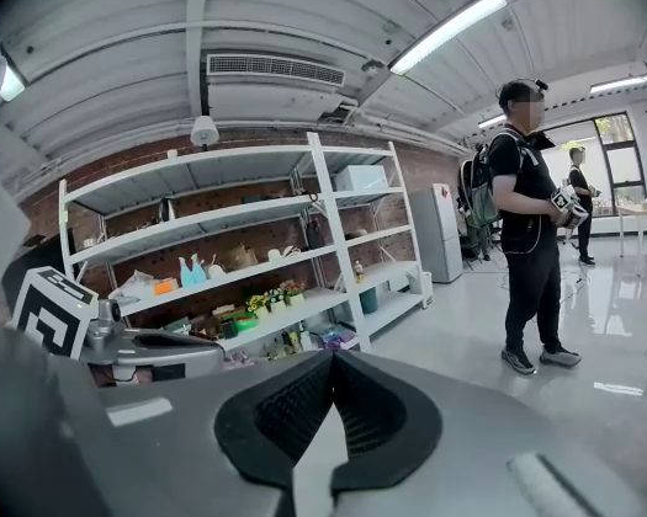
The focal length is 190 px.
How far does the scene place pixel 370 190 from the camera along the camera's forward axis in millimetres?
1498

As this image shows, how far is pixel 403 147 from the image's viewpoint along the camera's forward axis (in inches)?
107.04

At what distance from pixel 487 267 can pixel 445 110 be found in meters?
2.673

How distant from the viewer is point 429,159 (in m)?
3.064

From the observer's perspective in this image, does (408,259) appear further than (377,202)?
Yes

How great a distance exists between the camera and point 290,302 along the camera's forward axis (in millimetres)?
1435

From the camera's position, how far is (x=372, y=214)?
2.220 m

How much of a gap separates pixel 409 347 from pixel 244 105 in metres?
2.478

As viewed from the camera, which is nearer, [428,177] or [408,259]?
[408,259]

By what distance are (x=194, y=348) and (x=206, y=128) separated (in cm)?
143.2

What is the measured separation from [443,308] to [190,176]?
2523 mm

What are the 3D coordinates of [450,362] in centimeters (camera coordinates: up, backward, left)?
(-68.7, -97.1, -83.6)

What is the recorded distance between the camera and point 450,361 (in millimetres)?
981

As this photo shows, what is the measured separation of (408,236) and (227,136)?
8.505ft

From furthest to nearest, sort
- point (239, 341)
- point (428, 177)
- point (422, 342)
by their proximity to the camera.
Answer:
point (428, 177)
point (422, 342)
point (239, 341)

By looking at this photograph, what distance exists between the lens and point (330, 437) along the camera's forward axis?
2.378 feet

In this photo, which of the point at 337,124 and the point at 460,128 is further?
the point at 460,128

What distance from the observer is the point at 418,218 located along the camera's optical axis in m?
2.392

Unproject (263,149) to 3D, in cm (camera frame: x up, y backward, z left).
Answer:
(71.6, -112.1, 40.1)

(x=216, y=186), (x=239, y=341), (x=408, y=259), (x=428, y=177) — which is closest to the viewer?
(x=239, y=341)

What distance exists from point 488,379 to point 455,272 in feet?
6.241

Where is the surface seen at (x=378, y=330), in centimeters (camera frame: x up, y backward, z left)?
(-70.0, -168.2, -53.4)

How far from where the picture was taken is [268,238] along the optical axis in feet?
5.613
